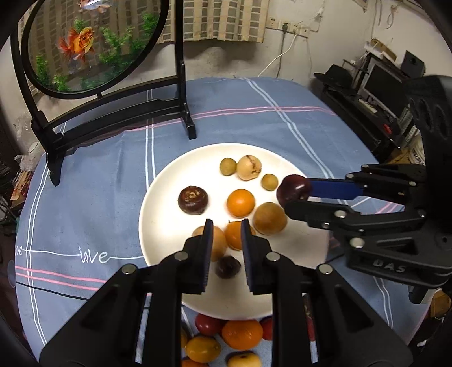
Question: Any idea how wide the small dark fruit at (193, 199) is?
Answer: I'd say 1.6 in.

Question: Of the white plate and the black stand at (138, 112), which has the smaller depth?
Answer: The white plate, I think.

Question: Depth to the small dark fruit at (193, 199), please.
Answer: The small dark fruit at (193, 199) sits about 8.8 in away.

